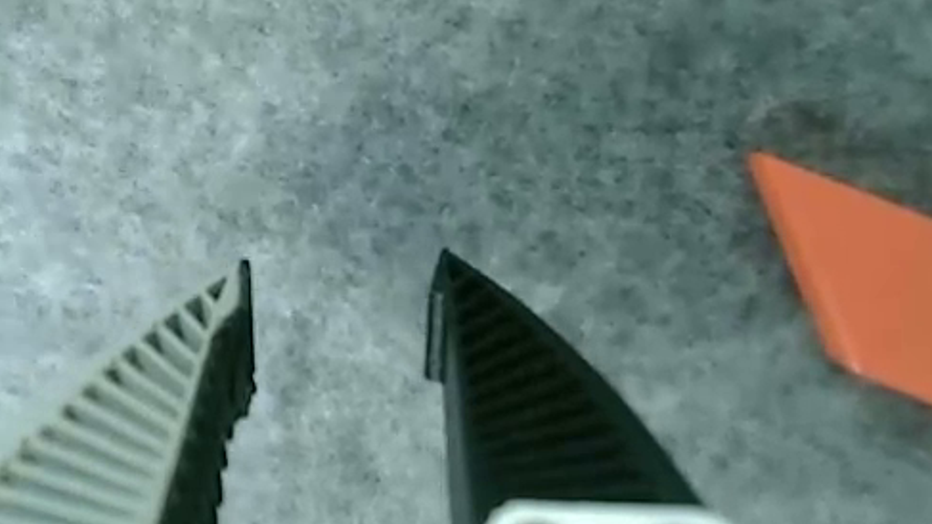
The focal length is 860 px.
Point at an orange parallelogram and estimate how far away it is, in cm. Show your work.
Pixel: (877, 289)
Opposite edges: (827, 354), (889, 200)
Size in pixels = √((889 − 827)² + (354 − 200)²) = 166 px
Actual size ≈ 2.5 cm
Distance = focal length × actual size ÷ size in pixels = 860 × 2.5 ÷ 166 = 13.0 cm
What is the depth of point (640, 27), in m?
0.13
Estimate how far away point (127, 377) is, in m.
0.10
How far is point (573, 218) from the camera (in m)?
0.14
